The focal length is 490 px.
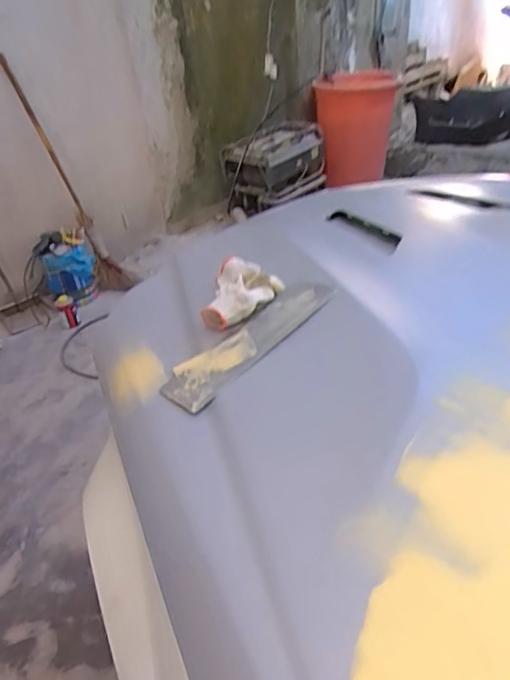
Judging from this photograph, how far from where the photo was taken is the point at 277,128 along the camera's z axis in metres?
2.703

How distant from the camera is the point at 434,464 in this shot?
531mm

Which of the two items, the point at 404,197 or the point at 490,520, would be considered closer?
the point at 490,520

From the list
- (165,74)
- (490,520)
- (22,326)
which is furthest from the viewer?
(22,326)

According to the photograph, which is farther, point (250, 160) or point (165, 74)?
point (250, 160)

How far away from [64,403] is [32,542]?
0.562 meters

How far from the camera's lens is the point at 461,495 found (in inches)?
19.61

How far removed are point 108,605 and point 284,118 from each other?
100.82 inches

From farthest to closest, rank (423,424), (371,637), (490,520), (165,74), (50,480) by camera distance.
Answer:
(165,74) → (50,480) → (423,424) → (490,520) → (371,637)

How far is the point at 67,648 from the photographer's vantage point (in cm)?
123.7

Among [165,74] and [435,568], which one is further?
[165,74]

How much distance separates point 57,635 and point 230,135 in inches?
88.94

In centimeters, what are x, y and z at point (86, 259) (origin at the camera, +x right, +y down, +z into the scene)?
(-76.5, -36.5, 221.2)

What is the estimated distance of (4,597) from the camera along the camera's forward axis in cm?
137.5

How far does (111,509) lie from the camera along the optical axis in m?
0.844

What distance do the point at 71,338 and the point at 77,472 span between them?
0.706 m

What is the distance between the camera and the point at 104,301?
2.291 m

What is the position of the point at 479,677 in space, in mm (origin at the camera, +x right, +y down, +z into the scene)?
(177, 266, 387)

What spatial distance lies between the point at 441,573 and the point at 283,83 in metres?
2.606

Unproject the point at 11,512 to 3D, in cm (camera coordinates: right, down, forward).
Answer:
(-79.3, 56.3, 157.6)

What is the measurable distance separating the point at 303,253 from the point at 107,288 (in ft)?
4.469

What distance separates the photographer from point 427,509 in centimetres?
49.6

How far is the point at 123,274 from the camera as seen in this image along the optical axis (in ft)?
7.516
